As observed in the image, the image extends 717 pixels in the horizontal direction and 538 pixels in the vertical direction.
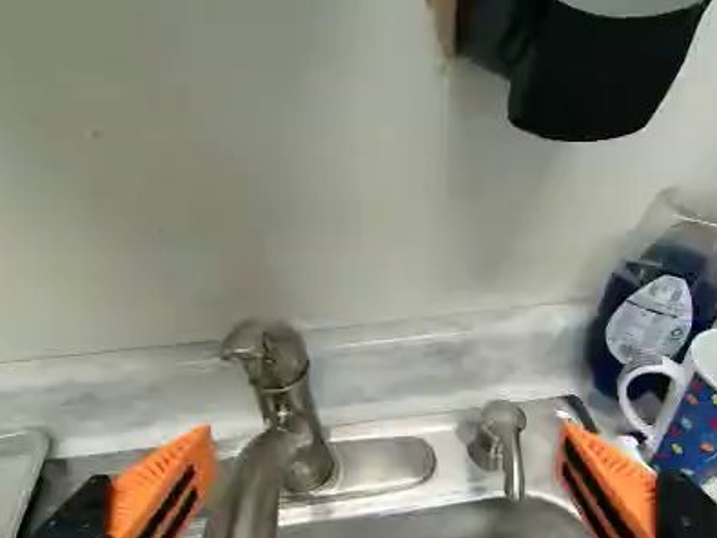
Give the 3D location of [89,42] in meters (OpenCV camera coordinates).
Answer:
(-0.161, -0.134, 0.290)

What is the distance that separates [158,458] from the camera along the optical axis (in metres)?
0.144

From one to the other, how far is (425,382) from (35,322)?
379 mm

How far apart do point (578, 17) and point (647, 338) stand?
29.2 cm

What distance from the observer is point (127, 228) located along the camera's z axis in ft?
1.183

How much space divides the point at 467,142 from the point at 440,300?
0.523 feet

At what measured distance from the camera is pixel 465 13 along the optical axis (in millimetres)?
287

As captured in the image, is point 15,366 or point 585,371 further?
point 585,371

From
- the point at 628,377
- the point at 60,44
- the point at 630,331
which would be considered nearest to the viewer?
the point at 60,44

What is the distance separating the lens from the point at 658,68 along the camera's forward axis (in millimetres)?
234

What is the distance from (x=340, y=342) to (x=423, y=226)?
0.144 m

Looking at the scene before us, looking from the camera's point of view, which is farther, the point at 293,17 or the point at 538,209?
the point at 538,209

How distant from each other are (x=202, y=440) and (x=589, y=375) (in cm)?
44.4

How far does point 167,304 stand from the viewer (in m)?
0.408

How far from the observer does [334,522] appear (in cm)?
37.5

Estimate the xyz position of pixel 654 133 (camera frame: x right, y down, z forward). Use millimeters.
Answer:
(240, -108, 355)

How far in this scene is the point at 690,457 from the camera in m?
0.343

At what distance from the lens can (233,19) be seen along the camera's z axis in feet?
0.957

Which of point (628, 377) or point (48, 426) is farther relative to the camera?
point (48, 426)

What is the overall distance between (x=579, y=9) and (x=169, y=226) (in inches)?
12.11

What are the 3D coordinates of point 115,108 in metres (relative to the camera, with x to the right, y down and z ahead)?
(-0.160, -0.103, 0.312)

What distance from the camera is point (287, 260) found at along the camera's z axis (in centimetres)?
39.6

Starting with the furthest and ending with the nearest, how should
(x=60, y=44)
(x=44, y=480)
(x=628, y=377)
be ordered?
(x=44, y=480) > (x=628, y=377) > (x=60, y=44)
